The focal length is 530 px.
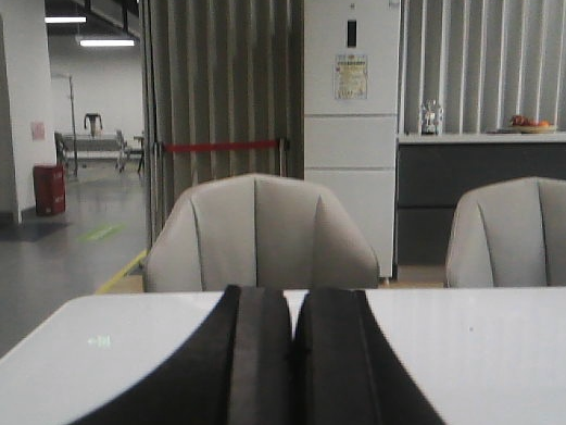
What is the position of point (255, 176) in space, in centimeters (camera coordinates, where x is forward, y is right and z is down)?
(122.5, -6.2, -8.3)

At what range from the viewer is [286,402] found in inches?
3.17

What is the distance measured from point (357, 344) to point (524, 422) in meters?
0.500

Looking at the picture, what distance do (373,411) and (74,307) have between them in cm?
84.7

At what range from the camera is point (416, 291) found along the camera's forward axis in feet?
2.904

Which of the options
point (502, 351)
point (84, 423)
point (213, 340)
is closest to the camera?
point (84, 423)

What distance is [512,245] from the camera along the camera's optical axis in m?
1.082

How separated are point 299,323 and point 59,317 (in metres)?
0.778

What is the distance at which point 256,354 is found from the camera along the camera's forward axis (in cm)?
9.0

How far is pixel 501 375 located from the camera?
1.966 feet

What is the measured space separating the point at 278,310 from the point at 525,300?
33.12 inches

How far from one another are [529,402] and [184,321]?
461 mm

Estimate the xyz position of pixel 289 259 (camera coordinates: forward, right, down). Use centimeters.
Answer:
(116.4, 1.4, 10.2)

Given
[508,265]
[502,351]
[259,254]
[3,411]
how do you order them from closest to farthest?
[3,411] → [502,351] → [508,265] → [259,254]

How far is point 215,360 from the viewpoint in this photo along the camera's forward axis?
0.085 metres

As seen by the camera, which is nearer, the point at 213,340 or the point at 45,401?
the point at 213,340

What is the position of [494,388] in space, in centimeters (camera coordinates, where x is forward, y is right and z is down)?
(57.2, 22.7, 18.8)

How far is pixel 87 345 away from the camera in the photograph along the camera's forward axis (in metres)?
0.704

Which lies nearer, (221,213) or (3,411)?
(3,411)

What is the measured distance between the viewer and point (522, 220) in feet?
3.596

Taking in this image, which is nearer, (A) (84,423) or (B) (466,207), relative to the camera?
(A) (84,423)

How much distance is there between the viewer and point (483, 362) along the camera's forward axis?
633 millimetres

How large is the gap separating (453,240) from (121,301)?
629 mm
